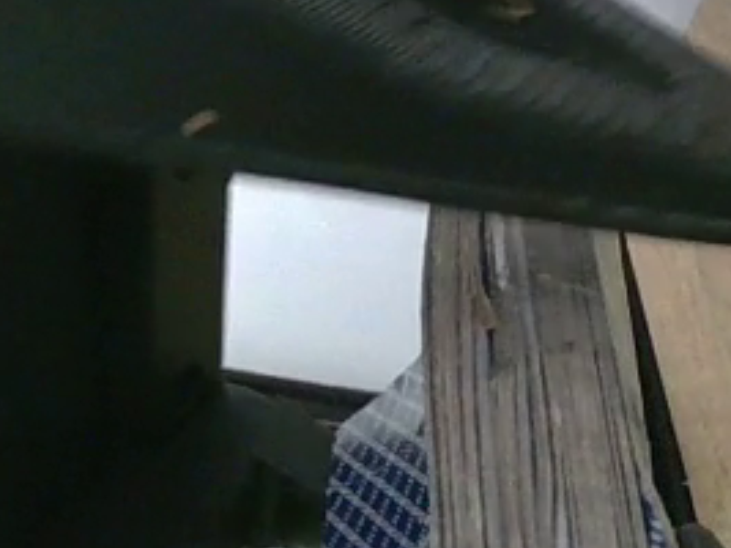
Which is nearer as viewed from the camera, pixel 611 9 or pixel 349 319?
pixel 611 9

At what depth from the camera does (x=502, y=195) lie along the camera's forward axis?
0.264 ft

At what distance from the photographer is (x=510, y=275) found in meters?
0.09

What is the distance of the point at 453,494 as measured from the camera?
0.08 meters

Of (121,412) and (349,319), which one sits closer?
(121,412)

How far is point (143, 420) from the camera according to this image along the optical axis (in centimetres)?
15.6

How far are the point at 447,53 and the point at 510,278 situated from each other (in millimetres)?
21

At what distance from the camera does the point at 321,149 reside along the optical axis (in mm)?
79

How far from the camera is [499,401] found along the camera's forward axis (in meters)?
0.08

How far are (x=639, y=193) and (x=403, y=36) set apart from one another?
0.070ft

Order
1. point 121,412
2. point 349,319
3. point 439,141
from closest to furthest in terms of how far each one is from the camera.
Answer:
point 439,141, point 121,412, point 349,319

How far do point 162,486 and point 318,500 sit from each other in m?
0.02

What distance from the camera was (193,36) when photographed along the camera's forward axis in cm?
7.5

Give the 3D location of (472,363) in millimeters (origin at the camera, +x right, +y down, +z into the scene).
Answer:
(9, 7, 85)

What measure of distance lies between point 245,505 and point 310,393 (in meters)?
0.72

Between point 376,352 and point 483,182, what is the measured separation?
0.78 m

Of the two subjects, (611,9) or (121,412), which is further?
(121,412)

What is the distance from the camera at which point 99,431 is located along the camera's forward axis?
0.16 metres

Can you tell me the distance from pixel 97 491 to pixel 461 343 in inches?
3.32

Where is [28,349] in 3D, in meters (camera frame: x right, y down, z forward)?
(-0.038, 0.008, 0.133)

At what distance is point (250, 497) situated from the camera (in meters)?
0.16

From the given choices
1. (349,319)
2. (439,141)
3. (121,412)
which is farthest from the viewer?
(349,319)

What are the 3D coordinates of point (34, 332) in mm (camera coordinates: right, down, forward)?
(-37, 7, 132)
